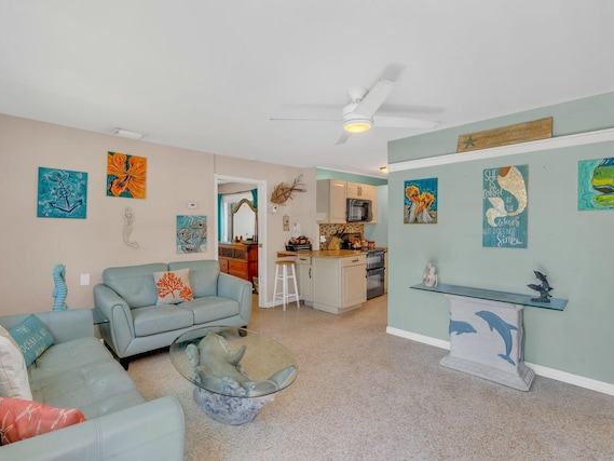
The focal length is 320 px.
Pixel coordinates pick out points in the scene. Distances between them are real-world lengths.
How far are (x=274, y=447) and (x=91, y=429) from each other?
115 cm

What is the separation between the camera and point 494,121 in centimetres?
304

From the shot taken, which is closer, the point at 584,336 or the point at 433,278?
the point at 584,336

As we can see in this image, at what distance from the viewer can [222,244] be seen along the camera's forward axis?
6754 mm

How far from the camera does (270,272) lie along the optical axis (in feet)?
17.4

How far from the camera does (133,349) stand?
301cm

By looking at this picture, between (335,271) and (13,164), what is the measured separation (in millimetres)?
3797

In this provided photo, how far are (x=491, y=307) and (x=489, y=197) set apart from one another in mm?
1052

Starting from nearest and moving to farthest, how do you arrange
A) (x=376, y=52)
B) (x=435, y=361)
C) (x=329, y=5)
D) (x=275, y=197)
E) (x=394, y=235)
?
(x=329, y=5), (x=376, y=52), (x=435, y=361), (x=394, y=235), (x=275, y=197)

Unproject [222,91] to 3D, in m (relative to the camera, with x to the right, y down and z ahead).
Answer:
(-0.65, -1.08, 2.51)

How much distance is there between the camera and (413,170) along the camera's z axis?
3.65 m

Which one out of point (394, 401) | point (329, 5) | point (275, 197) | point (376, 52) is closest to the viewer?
point (329, 5)

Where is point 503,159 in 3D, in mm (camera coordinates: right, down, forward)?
(1873, -678, 2993)

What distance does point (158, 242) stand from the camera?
4088 mm

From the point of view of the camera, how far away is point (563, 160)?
265 cm

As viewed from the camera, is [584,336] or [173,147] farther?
[173,147]

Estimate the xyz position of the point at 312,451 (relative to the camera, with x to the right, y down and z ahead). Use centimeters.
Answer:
(3, 131, 190)

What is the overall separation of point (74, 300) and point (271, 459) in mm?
2844

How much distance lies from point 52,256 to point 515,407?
4.37 meters

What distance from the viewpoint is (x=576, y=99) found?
8.47 ft

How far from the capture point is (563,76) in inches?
86.9

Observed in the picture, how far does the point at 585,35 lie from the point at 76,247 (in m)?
4.55

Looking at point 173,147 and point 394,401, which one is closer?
point 394,401
